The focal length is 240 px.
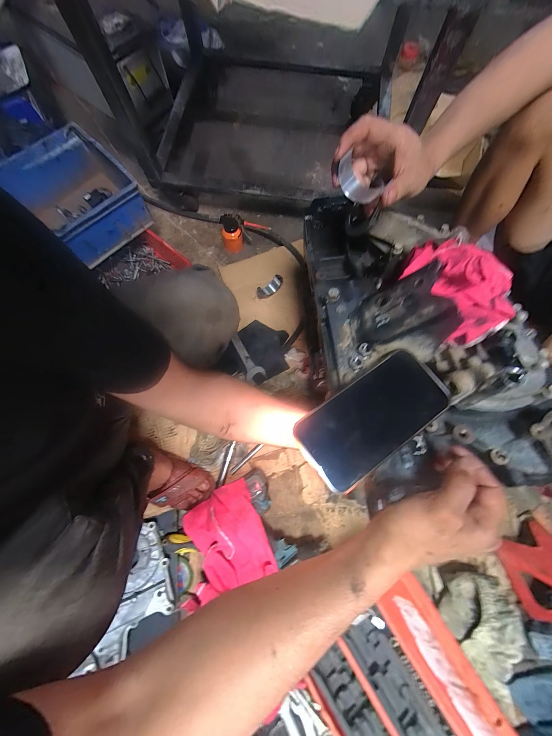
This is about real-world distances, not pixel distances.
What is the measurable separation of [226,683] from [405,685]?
1.583 ft

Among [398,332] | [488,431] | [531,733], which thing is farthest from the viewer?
[531,733]

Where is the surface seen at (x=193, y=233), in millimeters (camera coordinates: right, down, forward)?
(-268, -439, 793)

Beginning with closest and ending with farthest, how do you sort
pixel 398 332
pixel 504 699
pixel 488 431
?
pixel 398 332 → pixel 488 431 → pixel 504 699

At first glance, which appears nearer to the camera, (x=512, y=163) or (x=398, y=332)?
(x=398, y=332)

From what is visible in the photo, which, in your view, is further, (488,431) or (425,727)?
(425,727)

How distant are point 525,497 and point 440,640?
1.578ft

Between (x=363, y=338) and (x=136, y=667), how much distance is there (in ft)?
1.209

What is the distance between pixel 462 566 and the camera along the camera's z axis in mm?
592

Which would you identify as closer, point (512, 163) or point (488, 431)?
point (488, 431)

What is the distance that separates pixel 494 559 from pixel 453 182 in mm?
1150

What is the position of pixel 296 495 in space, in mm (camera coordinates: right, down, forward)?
(54, 337, 641)

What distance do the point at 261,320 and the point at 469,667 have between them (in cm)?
79.7

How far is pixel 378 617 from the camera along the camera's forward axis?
442mm

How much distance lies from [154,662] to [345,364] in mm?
319

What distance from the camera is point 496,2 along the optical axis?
1.248 metres

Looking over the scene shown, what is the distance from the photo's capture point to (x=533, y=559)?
1.821ft

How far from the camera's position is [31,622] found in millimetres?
186

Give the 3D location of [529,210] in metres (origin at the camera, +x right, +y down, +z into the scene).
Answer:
(0.494, -0.306, 0.471)

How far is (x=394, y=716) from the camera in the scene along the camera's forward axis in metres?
0.409

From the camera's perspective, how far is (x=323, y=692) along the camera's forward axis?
437 mm

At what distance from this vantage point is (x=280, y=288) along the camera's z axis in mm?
756

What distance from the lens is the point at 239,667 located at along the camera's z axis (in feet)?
0.601
